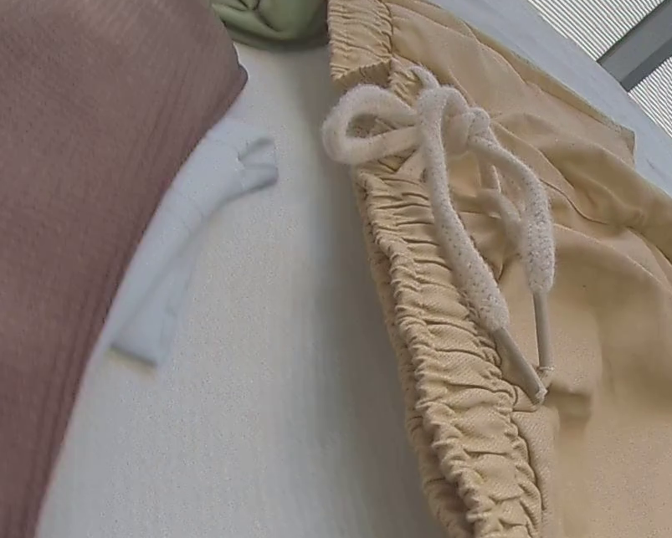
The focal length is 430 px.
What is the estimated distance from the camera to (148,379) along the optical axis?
0.10m

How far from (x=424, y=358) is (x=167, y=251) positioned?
0.07 m

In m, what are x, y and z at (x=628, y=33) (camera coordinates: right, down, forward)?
(0.884, -0.854, 1.171)

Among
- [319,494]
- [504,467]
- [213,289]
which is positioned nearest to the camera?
[504,467]

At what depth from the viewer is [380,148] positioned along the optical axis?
0.13 meters

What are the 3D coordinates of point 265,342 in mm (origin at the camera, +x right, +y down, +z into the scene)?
(-19, 19, 120)

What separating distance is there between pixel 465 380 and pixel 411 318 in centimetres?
1.8

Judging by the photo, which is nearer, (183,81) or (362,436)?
(362,436)

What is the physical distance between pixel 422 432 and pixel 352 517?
3.4cm

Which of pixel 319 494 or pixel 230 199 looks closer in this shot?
pixel 319 494

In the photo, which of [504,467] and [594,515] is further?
[594,515]

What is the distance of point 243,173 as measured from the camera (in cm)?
14.4

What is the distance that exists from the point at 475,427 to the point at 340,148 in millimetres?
84

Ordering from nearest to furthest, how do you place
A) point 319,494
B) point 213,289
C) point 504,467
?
point 504,467
point 319,494
point 213,289

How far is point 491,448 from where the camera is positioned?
7.6cm

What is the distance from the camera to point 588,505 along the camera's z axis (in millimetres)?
120

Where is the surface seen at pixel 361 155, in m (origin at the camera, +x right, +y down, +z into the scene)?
(0.006, -0.032, 0.126)

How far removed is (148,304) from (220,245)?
3.1 cm

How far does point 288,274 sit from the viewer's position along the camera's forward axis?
5.40 inches

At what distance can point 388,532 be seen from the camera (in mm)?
98

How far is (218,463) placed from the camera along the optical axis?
0.10 metres

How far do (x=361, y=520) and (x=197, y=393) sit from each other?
5.0 cm

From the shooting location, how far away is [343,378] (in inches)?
4.83
